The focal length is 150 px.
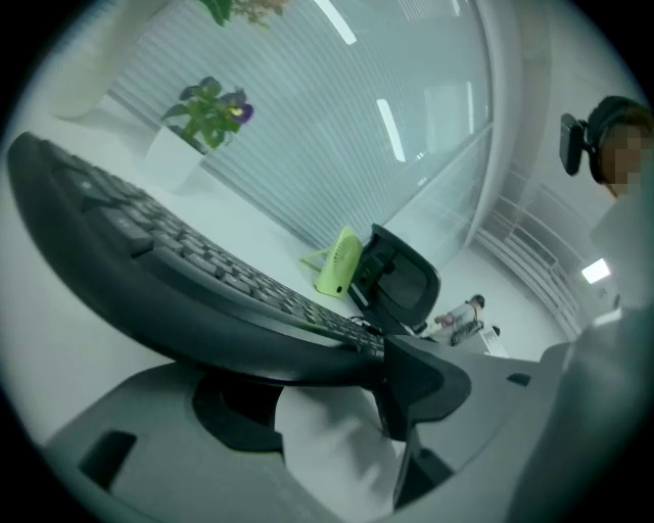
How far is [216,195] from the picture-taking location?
0.246 metres

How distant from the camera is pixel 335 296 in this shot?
371 millimetres

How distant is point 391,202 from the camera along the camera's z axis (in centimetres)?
65.3

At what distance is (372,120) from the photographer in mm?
378

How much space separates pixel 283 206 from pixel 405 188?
0.546 m

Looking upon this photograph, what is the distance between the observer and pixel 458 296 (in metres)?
1.792

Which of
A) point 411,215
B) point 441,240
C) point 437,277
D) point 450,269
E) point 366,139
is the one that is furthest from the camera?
point 450,269

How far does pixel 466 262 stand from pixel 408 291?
92.66 inches

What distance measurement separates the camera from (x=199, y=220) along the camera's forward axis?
16.2 cm

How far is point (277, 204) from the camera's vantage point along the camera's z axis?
1.458 ft

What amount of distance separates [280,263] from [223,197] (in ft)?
0.605

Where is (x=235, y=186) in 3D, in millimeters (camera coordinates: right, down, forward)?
(-249, -198, 348)

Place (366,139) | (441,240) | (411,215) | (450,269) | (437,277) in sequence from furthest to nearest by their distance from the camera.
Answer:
(450,269)
(441,240)
(411,215)
(366,139)
(437,277)

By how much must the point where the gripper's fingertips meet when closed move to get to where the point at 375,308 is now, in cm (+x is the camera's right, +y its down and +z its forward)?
(12.4, 8.6, 31.5)

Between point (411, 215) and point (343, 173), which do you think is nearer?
point (343, 173)

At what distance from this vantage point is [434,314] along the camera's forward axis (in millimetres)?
1902

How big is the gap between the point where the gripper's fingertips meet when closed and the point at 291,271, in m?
0.202

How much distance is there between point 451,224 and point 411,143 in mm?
994

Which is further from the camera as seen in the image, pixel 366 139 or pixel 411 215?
pixel 411 215

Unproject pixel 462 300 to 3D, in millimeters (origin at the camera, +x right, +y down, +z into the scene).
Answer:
(1861, 561, 1743)

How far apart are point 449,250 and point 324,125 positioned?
6.292 feet

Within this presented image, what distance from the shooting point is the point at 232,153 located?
0.296 meters

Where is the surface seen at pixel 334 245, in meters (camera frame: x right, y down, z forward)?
(0.010, -0.033, 0.326)

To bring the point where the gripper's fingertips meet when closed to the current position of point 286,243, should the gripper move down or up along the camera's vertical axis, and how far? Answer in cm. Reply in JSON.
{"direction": "up", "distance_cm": 9.9}

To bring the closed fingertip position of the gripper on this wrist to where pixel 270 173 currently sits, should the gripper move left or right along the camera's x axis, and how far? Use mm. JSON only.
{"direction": "left", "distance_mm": 172}

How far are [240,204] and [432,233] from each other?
1.241 m
